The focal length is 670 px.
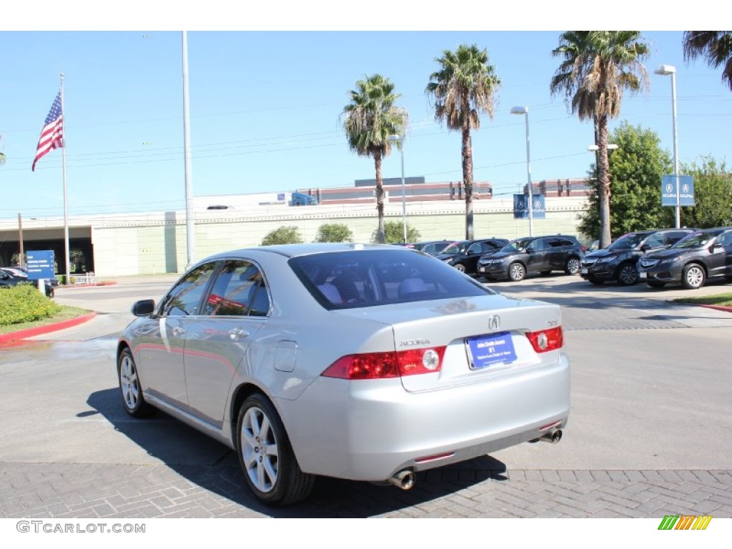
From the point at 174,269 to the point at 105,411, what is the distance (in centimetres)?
5603

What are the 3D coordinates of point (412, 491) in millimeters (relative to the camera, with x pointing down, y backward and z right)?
(1416, -4375, 301)

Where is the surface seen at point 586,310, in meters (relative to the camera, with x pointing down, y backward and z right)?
(0.81, -15.01, 4.94)

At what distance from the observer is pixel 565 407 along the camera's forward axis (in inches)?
171

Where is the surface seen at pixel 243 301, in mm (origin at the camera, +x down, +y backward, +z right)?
(189, -4723, -864)

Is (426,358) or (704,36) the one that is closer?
(426,358)

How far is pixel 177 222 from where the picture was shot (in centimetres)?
6000

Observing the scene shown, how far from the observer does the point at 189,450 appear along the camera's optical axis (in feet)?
18.0

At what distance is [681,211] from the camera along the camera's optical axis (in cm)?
3819

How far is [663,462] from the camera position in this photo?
481cm

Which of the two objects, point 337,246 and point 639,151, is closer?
point 337,246

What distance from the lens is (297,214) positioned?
60.1m

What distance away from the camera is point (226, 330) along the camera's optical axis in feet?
15.3

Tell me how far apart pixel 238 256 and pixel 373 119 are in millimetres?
37703

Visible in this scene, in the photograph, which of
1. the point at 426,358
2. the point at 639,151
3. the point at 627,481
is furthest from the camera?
the point at 639,151

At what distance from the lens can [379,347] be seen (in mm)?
3586

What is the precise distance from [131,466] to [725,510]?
13.4ft

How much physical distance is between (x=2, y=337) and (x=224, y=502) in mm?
11578

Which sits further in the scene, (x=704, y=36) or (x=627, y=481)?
(x=704, y=36)

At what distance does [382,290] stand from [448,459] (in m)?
1.25

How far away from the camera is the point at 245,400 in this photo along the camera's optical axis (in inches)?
170

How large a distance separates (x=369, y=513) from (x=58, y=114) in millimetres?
33291

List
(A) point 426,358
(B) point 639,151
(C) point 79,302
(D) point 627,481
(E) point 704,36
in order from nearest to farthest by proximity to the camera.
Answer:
(A) point 426,358, (D) point 627,481, (E) point 704,36, (C) point 79,302, (B) point 639,151
